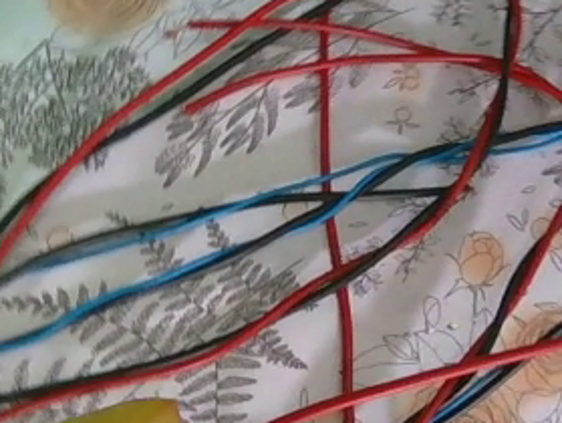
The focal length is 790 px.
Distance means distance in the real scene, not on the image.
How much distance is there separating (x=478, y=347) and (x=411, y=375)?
23mm

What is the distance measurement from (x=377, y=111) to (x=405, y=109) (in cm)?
1.0

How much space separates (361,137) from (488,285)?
0.067 meters

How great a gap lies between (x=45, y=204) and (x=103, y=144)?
0.085 ft

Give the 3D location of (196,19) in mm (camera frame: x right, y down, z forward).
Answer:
(-29, -68, 280)

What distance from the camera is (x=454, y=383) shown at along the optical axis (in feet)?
0.817

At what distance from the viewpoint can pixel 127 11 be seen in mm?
279

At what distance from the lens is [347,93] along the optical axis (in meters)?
0.277

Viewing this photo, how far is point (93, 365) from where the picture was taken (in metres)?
0.250

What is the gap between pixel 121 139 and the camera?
0.268m

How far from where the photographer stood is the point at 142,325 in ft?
0.834

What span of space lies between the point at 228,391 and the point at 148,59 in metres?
0.114

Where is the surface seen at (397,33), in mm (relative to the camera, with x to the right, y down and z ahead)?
(43, -66, 285)

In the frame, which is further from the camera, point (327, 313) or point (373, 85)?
point (373, 85)

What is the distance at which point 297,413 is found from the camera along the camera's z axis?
0.806 feet

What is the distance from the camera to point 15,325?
0.827ft

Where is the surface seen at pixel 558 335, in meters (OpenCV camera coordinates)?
(0.095, 0.043, 0.261)

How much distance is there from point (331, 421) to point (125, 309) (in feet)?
0.237

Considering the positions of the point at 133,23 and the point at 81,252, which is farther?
the point at 133,23

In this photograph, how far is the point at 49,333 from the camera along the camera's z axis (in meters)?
0.251
